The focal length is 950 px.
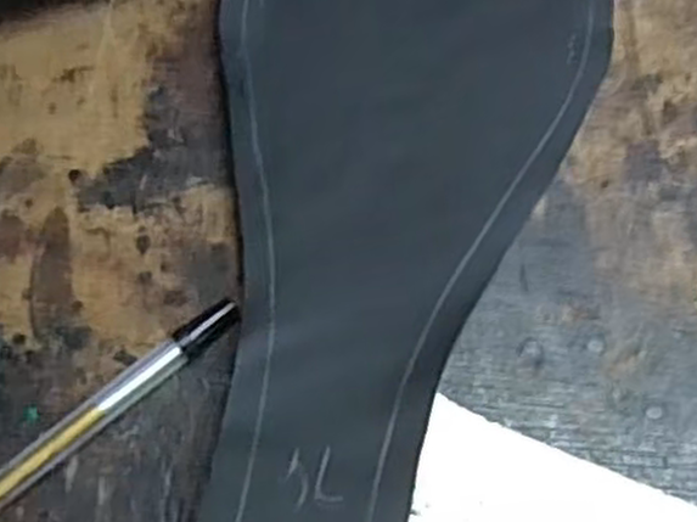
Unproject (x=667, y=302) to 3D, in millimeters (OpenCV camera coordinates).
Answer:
(81, 10, 242)

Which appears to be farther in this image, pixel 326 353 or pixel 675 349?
pixel 675 349

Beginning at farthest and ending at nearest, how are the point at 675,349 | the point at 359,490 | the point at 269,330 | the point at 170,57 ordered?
1. the point at 170,57
2. the point at 675,349
3. the point at 269,330
4. the point at 359,490

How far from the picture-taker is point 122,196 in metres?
0.248

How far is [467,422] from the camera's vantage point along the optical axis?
209 millimetres

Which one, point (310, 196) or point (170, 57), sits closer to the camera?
point (310, 196)

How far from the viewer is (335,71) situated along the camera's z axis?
0.846ft

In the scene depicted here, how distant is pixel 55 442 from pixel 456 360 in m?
0.098

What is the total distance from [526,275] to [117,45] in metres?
0.130

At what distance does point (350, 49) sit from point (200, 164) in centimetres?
5.3

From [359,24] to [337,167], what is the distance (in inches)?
1.86

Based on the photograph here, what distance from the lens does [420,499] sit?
202 mm

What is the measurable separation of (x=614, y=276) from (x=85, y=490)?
5.52 inches

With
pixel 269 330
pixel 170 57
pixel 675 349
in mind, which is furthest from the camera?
pixel 170 57

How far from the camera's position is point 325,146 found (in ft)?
0.812

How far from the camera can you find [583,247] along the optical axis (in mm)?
247

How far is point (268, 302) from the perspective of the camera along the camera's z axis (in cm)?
22.0

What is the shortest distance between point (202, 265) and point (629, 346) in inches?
4.32

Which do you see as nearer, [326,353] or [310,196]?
[326,353]

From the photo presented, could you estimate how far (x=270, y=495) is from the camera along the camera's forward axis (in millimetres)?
193

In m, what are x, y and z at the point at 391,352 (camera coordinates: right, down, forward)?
(0.010, 0.021, 0.215)

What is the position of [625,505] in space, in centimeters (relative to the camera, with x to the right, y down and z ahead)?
(5.9, 5.2, 20.3)

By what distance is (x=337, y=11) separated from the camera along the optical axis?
10.47 inches
